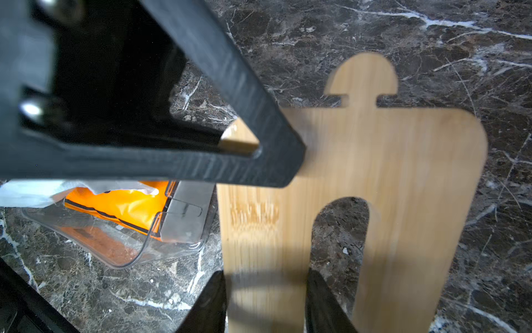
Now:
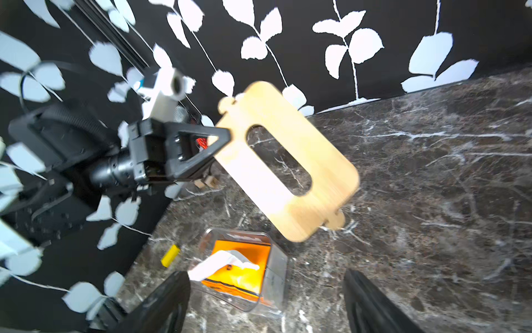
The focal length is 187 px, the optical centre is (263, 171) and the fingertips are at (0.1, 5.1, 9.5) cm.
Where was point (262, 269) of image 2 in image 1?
[164, 196]
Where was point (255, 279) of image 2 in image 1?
[150, 209]
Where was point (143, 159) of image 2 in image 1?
out of view
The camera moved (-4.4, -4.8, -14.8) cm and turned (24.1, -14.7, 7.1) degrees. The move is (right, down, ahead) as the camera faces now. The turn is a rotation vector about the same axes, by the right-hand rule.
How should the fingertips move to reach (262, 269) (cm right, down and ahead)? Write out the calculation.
Same point in image 1: (164, 196)
Lens distortion: small
With the camera's turn undone = (164, 196) rotated by (-24.1, 14.7, -7.1) degrees = (218, 290)
Parallax in x = 218 - 262 = -44 px
Pixels from centre = 218 - 263 = -45 px
Depth = (focal length × move right - pixels from centre × move ahead) / parallax = (187 × (-4.4) - (-45) × (-14.8)) / (-44) = (-822.8 - 666) / (-44) = -1488.8 / (-44) = 33.8 cm
Right of the camera ≈ -0.1 cm
Down from the camera ≈ 16.6 cm
From the fingertips = (right, down, depth) - fingertips = (-0.1, 16.6, 33.8) - (0.1, 5.1, 9.5) = (-0.2, 11.5, 24.3) cm
If I closed now, would that point be between the fingertips? no
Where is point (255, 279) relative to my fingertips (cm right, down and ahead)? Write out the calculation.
Same point in image 1: (150, 209)
Lens distortion: small
With the camera's turn undone = (150, 209) rotated by (-24.1, 14.7, -7.1) degrees = (203, 307)
Parallax in x = 203 - 255 = -52 px
Pixels from centre = 203 - 263 = -60 px
Depth = (focal length × move right - pixels from centre × move ahead) / parallax = (187 × (-4.4) - (-60) × (-14.8)) / (-52) = (-822.8 - 888) / (-52) = -1710.8 / (-52) = 32.9 cm
Right of the camera ≈ -1.5 cm
Down from the camera ≈ 17.7 cm
From the fingertips = (right, down, depth) - fingertips = (-1.5, 17.7, 32.9) - (0.1, 5.1, 9.5) = (-1.6, 12.6, 23.4) cm
If I closed now, would that point be between the fingertips? no
